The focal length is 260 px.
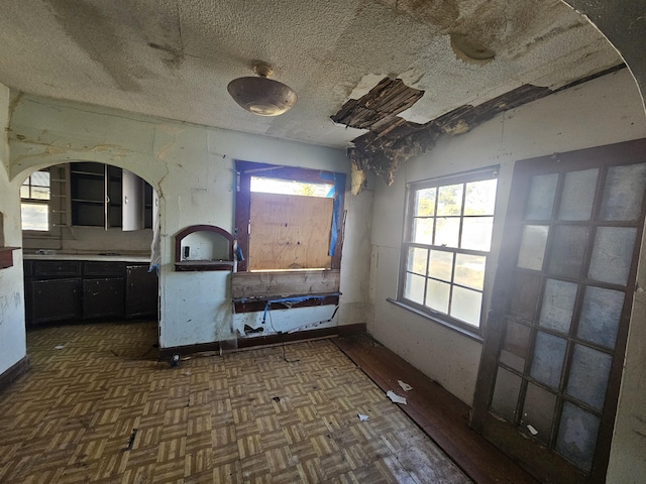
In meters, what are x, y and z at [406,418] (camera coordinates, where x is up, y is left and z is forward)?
(-1.37, -0.65, 2.04)

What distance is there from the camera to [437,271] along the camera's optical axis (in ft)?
8.57

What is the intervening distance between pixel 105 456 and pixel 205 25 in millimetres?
2510

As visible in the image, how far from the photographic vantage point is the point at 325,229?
3.36m

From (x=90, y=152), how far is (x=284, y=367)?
272 cm

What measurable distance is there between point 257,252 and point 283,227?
42 cm

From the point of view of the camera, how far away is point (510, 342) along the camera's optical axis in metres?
1.83

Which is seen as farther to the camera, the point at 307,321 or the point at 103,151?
the point at 307,321

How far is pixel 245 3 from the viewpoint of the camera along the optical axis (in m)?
1.18

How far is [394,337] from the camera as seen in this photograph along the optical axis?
3.07 m

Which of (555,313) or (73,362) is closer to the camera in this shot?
(555,313)

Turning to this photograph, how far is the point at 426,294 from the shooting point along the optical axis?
272 cm

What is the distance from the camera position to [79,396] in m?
2.08

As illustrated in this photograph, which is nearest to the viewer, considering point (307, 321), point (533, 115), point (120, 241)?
point (533, 115)

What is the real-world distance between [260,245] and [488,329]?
235 centimetres

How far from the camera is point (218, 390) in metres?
2.27

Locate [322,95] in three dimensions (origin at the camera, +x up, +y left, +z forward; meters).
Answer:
(1.11, 0.00, 1.98)

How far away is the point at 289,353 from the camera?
297cm

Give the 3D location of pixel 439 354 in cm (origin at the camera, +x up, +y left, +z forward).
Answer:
(-105, -109, 245)

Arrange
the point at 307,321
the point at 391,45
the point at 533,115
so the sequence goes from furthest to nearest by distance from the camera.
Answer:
the point at 307,321
the point at 533,115
the point at 391,45

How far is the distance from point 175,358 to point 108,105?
2422 mm

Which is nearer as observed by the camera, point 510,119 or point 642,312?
point 642,312

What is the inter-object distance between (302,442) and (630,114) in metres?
2.73
